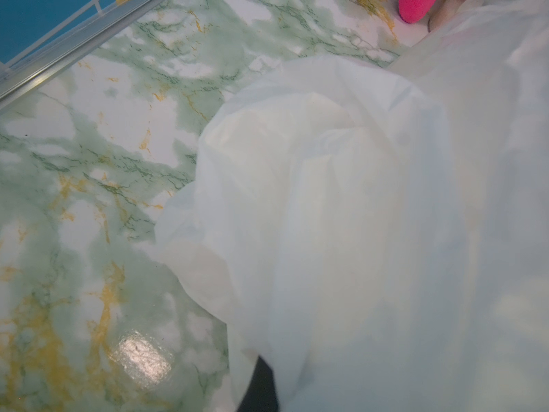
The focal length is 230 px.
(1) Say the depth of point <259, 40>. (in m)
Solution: 0.220 metres
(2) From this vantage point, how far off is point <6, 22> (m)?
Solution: 0.178 metres
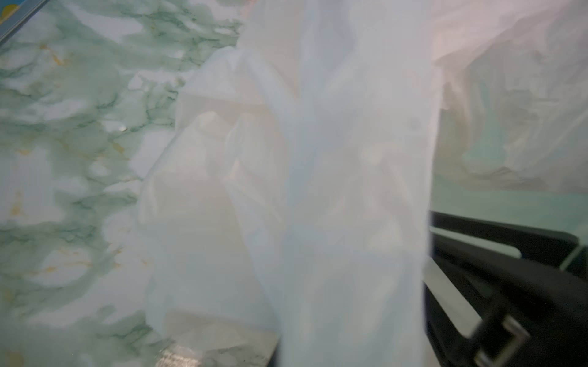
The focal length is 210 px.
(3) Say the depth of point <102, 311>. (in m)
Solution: 0.142 metres
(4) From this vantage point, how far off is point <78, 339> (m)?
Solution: 0.136 metres
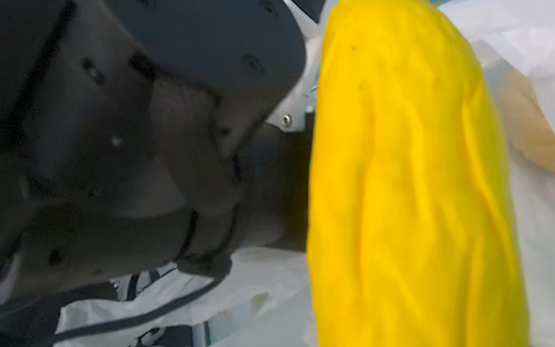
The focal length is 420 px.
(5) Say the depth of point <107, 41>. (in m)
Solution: 0.094 metres
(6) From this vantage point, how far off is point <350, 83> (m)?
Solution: 0.067 metres
